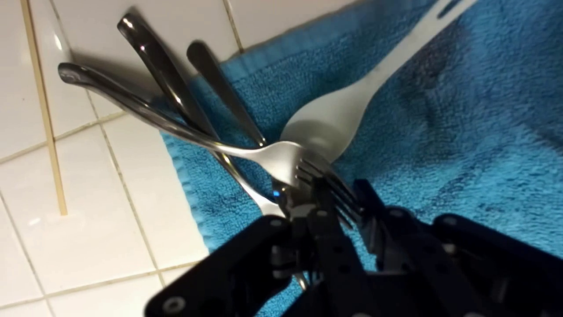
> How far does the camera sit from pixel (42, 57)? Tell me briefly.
About 21.8 cm.
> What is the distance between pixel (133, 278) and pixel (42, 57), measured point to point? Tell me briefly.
Best guess: 16.4 cm.
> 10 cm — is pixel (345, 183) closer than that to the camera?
no
